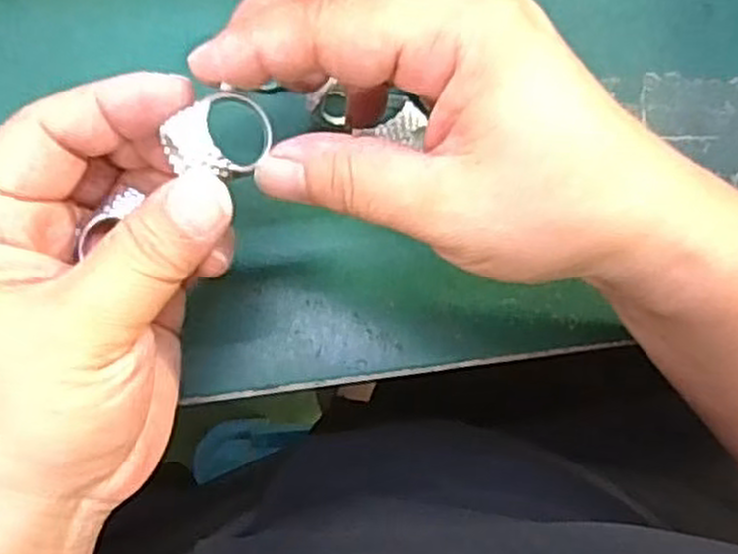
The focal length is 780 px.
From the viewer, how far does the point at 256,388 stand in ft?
0.941

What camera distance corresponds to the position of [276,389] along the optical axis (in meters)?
0.287

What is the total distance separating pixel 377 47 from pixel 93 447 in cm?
12.4

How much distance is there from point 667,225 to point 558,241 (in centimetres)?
2.9

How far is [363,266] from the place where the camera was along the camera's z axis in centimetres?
29.8

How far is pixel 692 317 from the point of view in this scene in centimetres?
21.5

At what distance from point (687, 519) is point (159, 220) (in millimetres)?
326

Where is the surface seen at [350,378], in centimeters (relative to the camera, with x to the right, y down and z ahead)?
(-0.6, 4.0, 28.8)

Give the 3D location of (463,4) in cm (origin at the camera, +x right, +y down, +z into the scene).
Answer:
(2.3, -6.1, 19.0)

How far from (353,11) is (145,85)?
0.189 ft

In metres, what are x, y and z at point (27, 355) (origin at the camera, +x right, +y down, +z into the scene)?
(-0.084, 0.021, 0.196)

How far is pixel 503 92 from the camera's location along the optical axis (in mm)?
189

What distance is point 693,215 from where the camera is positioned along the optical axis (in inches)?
7.97

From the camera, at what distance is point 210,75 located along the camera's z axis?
21.6cm

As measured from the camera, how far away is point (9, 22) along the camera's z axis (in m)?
0.314

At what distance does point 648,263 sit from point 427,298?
0.105 meters

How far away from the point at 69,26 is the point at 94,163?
4.18 inches

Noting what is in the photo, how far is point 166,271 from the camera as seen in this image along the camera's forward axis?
20.8cm
